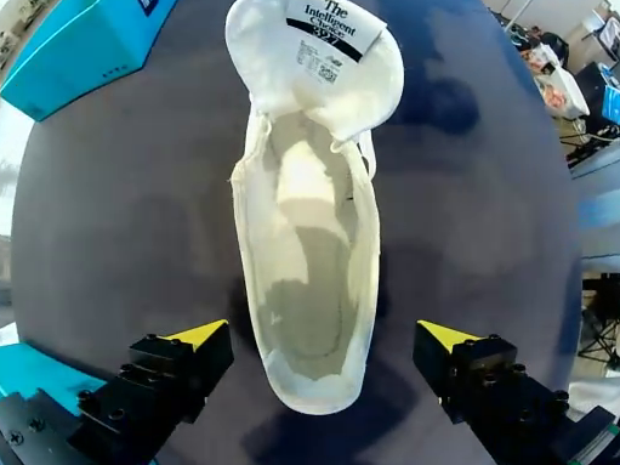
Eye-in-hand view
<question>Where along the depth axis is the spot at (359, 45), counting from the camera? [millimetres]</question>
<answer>~75 millimetres.</answer>
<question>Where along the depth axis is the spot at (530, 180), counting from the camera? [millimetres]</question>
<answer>~236 millimetres.</answer>
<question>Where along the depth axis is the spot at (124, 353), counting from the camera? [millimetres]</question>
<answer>~203 millimetres.</answer>
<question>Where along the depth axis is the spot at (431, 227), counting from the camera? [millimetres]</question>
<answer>~225 millimetres.</answer>
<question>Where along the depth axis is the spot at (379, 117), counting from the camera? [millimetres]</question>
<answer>~91 millimetres.</answer>
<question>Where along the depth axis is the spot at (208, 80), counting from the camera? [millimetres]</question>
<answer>~244 millimetres.</answer>
